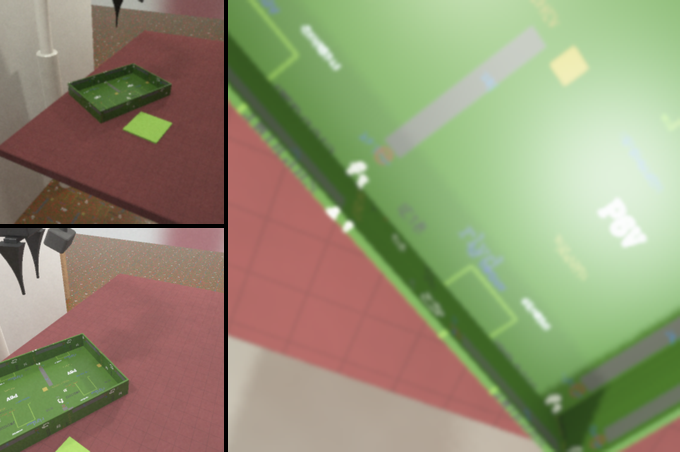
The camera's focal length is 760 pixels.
**Compute the norm of the vector from the spot at pixel column 423, row 206 to the spot at pixel column 303, row 211. Use centimetres. Round it.**
around 5 centimeters

**What's the depth to the tray near column 585, row 91, in centimetres? Round it.**
around 29 centimeters

**What depth would a depth sensor at the camera report for the spot at pixel column 423, row 206, in centimetres? Round it.**
around 30 centimeters

**Please report the distance between the lens and the spot at pixel column 303, row 211. Use centimetres. Round it.**
around 30 centimeters

